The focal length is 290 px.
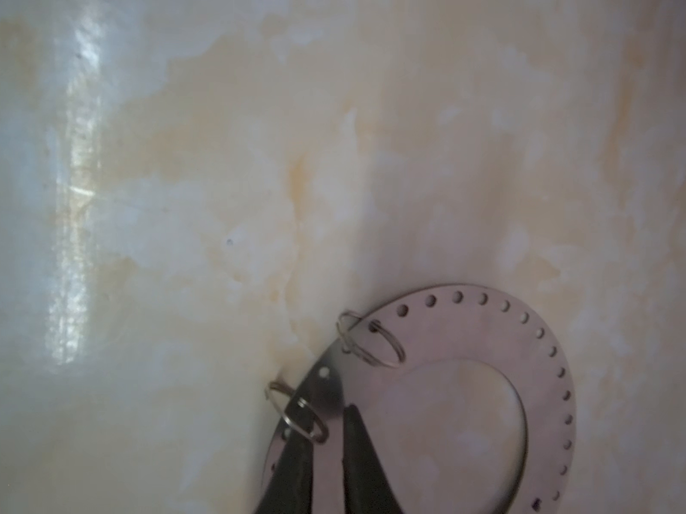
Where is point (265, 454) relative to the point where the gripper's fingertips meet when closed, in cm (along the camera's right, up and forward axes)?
(-2.2, -1.3, 0.3)

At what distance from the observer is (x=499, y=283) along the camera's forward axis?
11.7 cm

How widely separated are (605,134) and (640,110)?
0.066 feet

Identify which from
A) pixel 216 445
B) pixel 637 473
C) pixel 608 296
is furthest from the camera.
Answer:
pixel 637 473

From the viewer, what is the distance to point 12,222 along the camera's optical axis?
0.068 m

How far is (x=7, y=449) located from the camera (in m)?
0.075

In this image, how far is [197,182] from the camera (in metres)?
0.080

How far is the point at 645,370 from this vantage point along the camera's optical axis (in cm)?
15.1

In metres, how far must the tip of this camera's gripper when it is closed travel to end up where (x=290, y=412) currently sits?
0.014

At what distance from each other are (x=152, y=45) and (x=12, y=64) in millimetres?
32

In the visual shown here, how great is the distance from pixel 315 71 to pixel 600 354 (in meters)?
0.167

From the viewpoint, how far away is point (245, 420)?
94 mm

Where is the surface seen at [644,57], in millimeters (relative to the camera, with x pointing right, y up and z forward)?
(119, 74, 122)

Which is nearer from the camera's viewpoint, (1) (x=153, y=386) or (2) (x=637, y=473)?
(1) (x=153, y=386)

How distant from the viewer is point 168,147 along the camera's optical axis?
0.251ft

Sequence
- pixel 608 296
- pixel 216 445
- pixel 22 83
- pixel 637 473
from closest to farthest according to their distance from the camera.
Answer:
pixel 22 83, pixel 216 445, pixel 608 296, pixel 637 473

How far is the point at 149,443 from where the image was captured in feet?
0.281

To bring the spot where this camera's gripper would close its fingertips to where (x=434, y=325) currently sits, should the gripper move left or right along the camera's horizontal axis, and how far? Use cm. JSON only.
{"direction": "right", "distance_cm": 3.8}

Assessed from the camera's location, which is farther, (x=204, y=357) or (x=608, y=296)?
(x=608, y=296)

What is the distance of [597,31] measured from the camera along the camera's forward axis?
0.372ft

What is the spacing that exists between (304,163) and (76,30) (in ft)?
0.207

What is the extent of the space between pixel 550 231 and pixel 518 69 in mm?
58

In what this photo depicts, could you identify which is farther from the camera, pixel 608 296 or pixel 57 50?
pixel 608 296

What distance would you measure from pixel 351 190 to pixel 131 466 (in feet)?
0.347

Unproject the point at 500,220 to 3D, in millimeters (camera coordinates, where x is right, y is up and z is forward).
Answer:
(59, 13, 113)

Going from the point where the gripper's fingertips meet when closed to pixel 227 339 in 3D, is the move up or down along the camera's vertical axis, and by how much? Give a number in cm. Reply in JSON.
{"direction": "up", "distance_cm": 2.7}

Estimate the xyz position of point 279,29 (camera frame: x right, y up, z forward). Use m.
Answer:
(-0.018, 0.060, 0.081)
